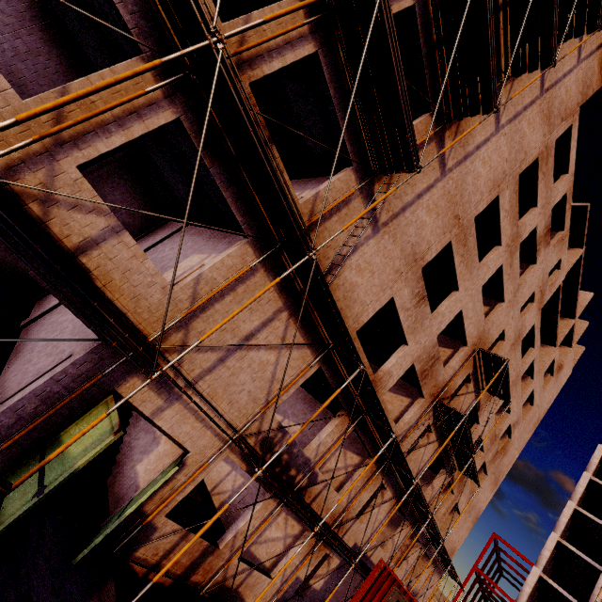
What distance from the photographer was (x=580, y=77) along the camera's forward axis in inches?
628

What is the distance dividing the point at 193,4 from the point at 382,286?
9025 mm

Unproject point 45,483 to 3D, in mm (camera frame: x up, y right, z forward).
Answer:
(-3367, -4700, 5539)

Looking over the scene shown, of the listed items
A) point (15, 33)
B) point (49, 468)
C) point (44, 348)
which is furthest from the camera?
point (15, 33)

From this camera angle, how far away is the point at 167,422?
776cm

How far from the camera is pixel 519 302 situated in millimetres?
19203

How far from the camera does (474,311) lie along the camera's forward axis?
52.4 ft

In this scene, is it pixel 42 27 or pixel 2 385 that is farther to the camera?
pixel 42 27

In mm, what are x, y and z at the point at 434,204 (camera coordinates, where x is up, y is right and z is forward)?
(3739, 5161, 11672)

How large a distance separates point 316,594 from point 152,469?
11.5 m

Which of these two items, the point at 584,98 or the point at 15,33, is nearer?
the point at 15,33

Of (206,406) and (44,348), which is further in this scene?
(44,348)

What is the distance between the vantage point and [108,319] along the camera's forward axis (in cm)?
485

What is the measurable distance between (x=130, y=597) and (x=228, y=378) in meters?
5.78

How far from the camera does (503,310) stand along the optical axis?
18109 millimetres

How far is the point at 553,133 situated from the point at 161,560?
2486cm

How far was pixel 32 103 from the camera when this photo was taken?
4.96m

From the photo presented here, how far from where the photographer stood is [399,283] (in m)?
11.7

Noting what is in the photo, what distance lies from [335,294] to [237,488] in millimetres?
12840

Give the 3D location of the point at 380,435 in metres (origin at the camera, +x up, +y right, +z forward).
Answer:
(-5.62, 3.33, 12.61)

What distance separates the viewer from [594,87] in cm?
1727

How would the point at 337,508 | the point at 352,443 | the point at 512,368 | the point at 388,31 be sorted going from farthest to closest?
1. the point at 512,368
2. the point at 352,443
3. the point at 337,508
4. the point at 388,31

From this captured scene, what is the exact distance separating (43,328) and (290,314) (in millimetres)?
8875
